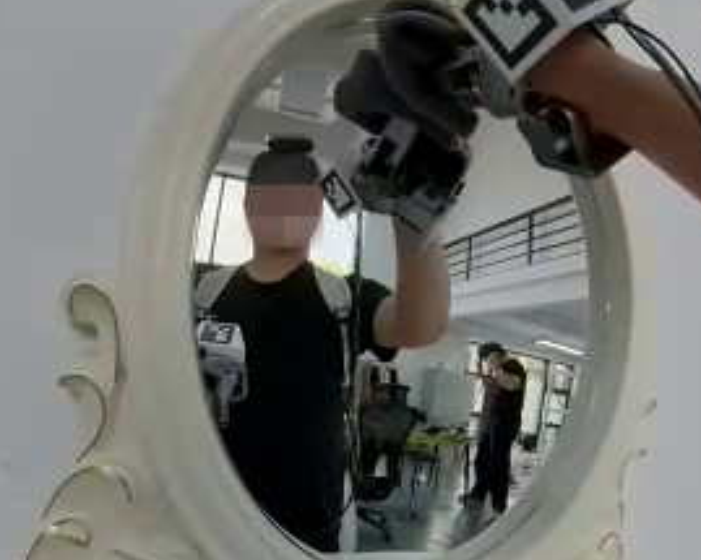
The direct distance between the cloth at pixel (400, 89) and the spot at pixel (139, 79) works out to 217 millimetres.
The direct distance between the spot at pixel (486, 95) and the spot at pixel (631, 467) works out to 435 millimetres.
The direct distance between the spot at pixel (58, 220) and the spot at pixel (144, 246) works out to 73 millimetres.
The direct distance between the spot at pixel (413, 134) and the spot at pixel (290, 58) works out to 149 millimetres.
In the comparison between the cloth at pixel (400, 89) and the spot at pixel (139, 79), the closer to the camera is the spot at pixel (139, 79).
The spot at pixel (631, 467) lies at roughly 402 millimetres from the camera.
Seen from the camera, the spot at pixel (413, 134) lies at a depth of 436 millimetres.
